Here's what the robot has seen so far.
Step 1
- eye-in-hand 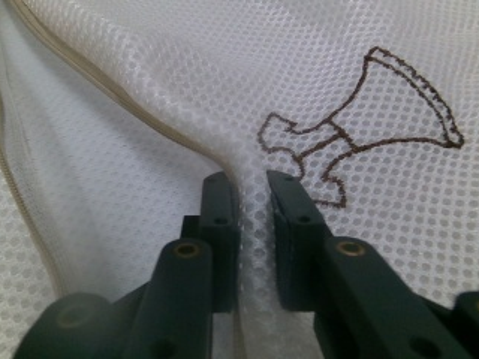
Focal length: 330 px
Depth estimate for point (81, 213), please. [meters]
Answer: 0.092
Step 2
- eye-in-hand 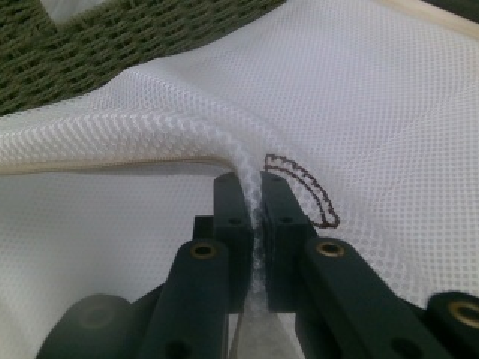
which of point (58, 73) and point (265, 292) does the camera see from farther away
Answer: point (58, 73)
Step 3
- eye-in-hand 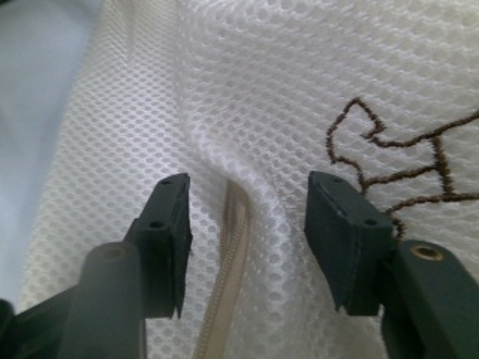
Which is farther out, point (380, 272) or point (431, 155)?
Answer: point (431, 155)
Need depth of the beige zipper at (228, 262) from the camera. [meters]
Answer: 0.093
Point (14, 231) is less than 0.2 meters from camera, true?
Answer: yep
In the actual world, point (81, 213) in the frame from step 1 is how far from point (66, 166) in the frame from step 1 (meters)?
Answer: 0.017
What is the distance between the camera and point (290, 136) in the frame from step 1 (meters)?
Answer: 0.124
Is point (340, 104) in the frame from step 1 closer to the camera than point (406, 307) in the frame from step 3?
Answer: nope
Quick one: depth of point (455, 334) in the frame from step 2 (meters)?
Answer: 0.054
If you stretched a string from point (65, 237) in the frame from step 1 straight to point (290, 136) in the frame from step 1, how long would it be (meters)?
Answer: 0.084
